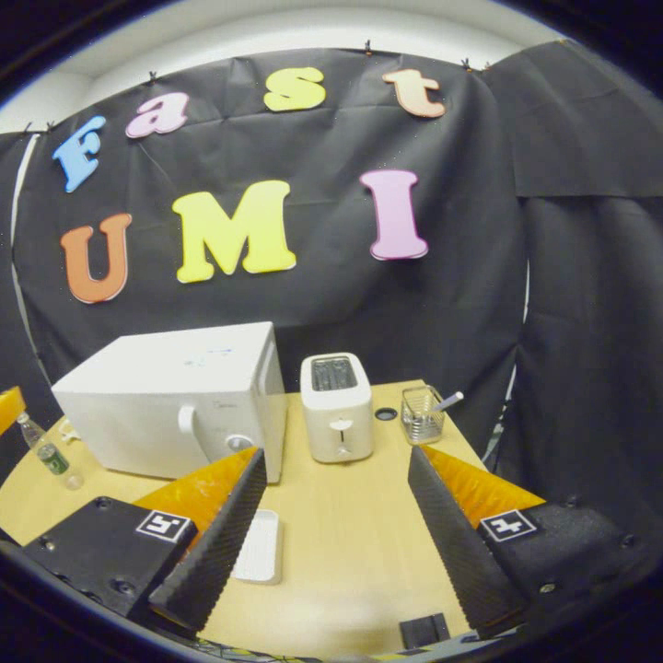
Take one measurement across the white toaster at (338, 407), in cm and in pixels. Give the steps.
Real size ≈ 11.9 cm
Edge pixels: (303, 411), (371, 404)
Apparent size = √((371 − 303)² + (411 − 404)²) = 68 px
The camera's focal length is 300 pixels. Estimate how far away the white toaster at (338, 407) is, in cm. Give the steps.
Distance = focal length × real size / apparent size = 300 × 11.9 / 68 = 52.5 cm
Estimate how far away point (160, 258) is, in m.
0.76
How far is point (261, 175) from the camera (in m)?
0.72
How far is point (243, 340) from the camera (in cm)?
56.4
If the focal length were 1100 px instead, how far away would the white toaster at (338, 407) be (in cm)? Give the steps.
Distance = focal length × real size / apparent size = 1100 × 11.9 / 68 = 192.5 cm
